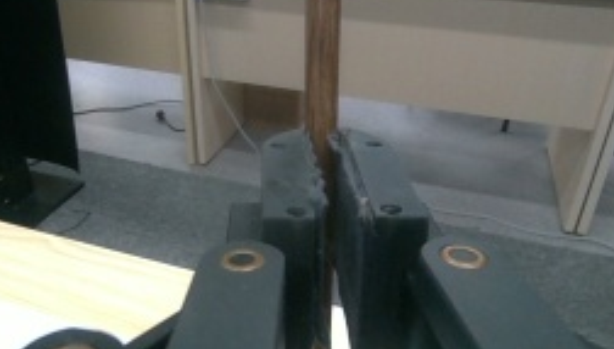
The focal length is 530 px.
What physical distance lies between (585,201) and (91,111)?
6.113 ft

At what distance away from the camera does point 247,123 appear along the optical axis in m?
2.10

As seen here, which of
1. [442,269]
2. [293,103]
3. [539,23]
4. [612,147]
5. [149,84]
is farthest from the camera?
[149,84]

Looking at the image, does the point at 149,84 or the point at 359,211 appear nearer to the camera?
the point at 359,211

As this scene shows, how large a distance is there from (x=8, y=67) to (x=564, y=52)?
145.0 centimetres

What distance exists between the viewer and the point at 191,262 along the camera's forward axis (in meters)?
1.41

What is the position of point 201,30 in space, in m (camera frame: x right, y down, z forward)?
(-0.327, -0.443, 1.589)

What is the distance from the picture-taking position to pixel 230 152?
6.337 feet

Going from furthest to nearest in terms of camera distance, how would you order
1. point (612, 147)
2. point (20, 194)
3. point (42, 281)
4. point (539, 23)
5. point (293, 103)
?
point (293, 103) > point (20, 194) > point (612, 147) > point (539, 23) > point (42, 281)

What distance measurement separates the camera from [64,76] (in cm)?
132.8

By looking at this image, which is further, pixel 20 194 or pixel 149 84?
pixel 149 84

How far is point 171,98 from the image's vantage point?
233.6cm

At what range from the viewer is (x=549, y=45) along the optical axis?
1.35 meters

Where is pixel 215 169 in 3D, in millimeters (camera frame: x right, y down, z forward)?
(-319, -18, 1825)

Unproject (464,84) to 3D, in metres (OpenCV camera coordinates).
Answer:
(0.427, -0.248, 1.462)

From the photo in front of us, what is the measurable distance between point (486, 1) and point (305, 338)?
139.6 cm

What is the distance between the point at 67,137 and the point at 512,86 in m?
1.22

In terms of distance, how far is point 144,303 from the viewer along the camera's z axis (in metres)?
0.41

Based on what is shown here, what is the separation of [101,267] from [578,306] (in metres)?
1.25

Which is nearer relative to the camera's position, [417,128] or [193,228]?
[193,228]

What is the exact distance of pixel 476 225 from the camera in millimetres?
1614

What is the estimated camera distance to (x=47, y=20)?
1.25 meters

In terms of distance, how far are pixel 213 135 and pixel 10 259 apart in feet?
4.72
